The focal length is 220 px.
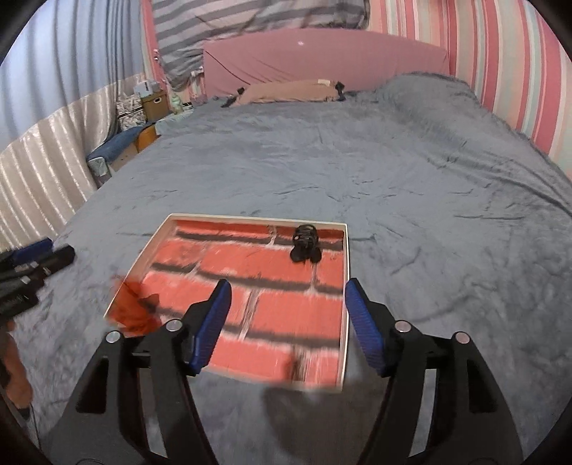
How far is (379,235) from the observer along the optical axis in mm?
356

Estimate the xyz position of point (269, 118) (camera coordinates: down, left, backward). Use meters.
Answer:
(-0.492, 0.077, -0.907)

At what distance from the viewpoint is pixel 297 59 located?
1.281 metres

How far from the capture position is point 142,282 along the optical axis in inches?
12.21

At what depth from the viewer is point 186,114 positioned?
1486mm

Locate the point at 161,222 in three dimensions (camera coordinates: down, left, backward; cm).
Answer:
(-1.1, 27.0, -42.7)

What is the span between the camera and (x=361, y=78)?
1272 millimetres

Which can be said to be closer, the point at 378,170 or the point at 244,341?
the point at 244,341

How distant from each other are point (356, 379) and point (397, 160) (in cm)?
56.3

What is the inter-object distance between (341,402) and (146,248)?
36.9 centimetres

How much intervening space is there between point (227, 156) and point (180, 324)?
24.97 inches

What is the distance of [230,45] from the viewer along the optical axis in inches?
49.64

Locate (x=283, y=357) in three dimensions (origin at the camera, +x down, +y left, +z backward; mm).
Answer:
(150, 3, -224)

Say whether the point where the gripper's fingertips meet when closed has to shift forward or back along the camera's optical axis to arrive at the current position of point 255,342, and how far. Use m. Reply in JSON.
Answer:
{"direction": "forward", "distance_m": 0.111}

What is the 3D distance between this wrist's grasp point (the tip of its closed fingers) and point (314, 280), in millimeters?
181

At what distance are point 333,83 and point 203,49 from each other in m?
1.113

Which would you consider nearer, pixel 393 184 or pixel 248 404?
pixel 248 404

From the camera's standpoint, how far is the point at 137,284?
0.299 meters

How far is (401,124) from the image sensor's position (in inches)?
31.63

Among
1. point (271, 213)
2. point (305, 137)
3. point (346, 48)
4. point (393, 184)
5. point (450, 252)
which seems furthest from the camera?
point (346, 48)

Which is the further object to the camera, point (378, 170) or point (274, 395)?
point (378, 170)

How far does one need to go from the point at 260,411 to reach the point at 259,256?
226mm

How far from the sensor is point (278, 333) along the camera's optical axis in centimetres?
24.8

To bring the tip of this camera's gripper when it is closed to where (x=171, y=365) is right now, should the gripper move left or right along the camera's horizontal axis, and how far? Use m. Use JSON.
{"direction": "left", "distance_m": 0.036}

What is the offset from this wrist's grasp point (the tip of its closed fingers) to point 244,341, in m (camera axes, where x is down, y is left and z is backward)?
(0.102, 0.052, -0.112)

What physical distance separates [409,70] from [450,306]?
169.6 centimetres

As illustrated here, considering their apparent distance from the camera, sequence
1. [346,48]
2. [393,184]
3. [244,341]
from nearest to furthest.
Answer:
[244,341], [393,184], [346,48]
